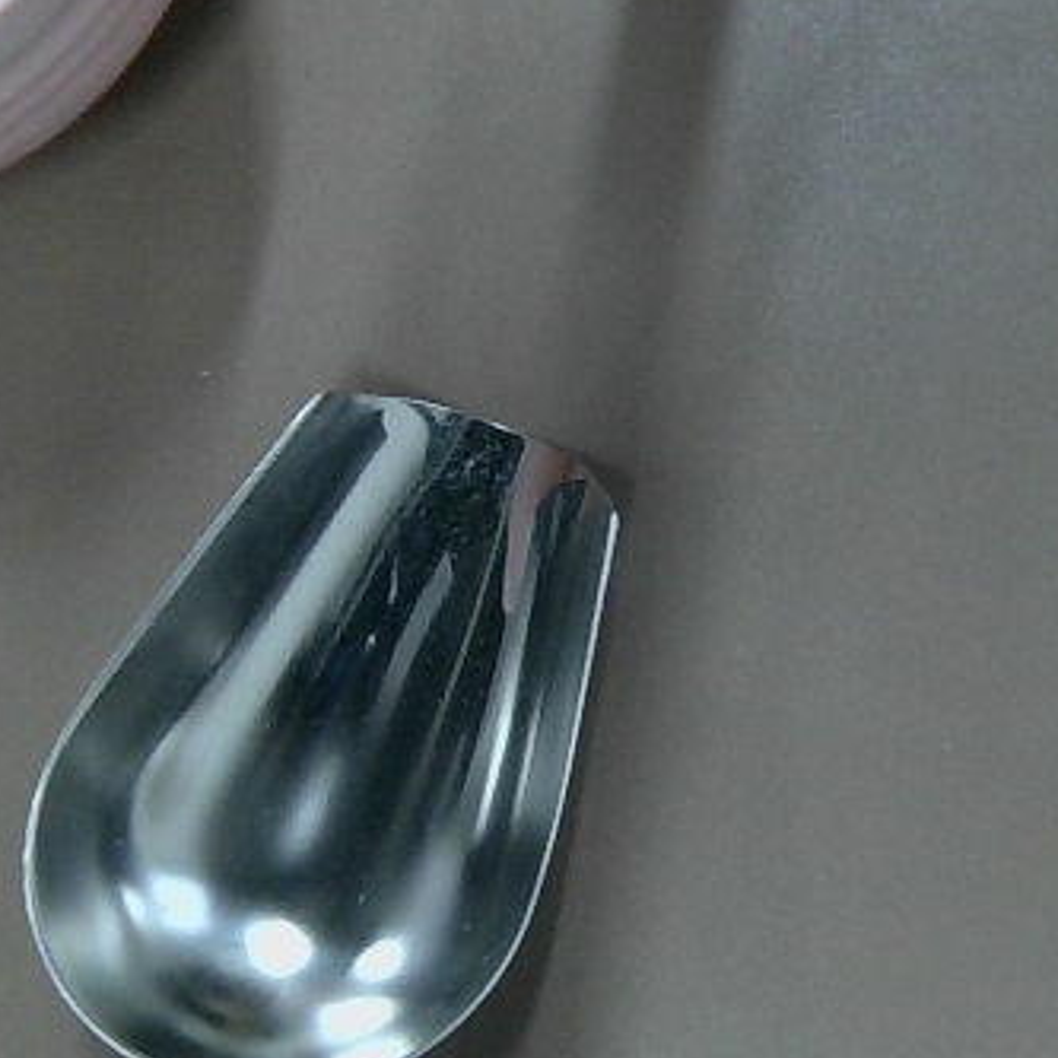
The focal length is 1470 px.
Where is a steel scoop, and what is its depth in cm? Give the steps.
Location: (325, 776)
Endpoints: (44, 773), (425, 1053)
Span in pixels = sqrt((425 - 44)^2 + (1053 - 773)^2) = 473 px
Actual span ≈ 9.1 cm
Depth = focal length * actual span / span in pixels = 1470 * 9.1 / 473 = 28.3 cm
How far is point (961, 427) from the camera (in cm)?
32.5
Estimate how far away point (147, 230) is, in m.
0.33
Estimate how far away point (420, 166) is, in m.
0.33
